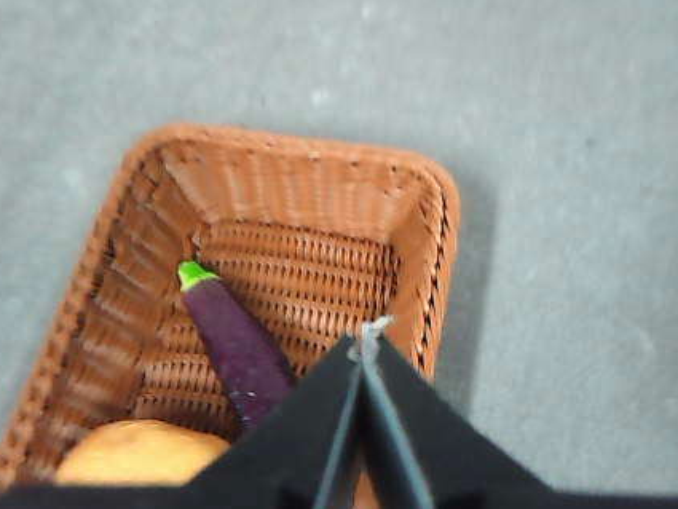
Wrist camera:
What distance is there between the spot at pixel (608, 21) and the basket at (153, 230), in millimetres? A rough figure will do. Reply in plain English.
343 millimetres
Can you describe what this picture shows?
A dark gripper is over a brown woven basket on a grey surface, and the basket holds a purple eggplant with a green tip and a rounded yellow-orange item.
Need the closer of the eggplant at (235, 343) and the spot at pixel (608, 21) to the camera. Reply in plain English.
The eggplant at (235, 343) is in front.
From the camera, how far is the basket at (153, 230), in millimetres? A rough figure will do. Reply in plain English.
The camera is 417 millimetres from the basket at (153, 230).
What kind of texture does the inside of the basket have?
A woven, wicker-like texture
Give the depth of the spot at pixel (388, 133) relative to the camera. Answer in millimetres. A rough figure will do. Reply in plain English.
I'd estimate 475 millimetres.
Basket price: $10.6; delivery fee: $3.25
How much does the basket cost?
$10.6
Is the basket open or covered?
Open, with no cover
